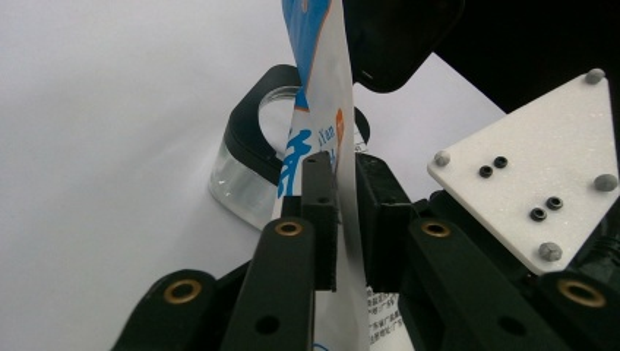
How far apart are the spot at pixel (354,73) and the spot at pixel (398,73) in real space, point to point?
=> About 0.027 metres.
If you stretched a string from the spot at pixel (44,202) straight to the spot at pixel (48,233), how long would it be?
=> About 0.019 metres.
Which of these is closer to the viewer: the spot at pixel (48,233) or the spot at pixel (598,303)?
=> The spot at pixel (598,303).
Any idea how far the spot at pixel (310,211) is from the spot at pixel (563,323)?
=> About 0.052 metres.
